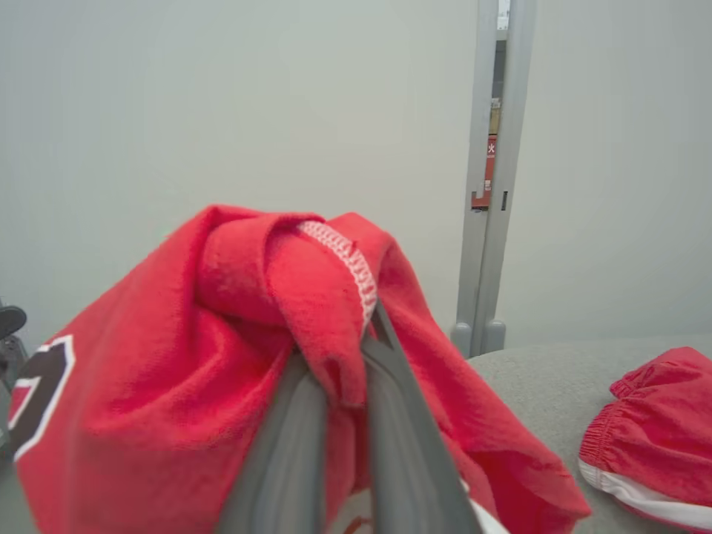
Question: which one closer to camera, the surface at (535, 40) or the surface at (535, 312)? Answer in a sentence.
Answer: Of the surface at (535, 312) and the surface at (535, 40), the one nearer the lens is the surface at (535, 40).

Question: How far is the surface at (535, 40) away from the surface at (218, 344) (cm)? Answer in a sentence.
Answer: In the real scene, the surface at (535, 40) and the surface at (218, 344) are separated by 68.9 centimeters, point to point.

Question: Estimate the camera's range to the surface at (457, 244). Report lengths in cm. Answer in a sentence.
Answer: The distance from the camera to the surface at (457, 244) is 69.7 centimeters.

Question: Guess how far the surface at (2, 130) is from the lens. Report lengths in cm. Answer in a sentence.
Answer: Judging by eye, the surface at (2, 130) is 61.5 centimeters from the camera.

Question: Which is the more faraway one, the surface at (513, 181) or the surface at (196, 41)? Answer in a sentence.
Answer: In this photo, of the surface at (513, 181) and the surface at (196, 41), the more distant one is the surface at (513, 181).

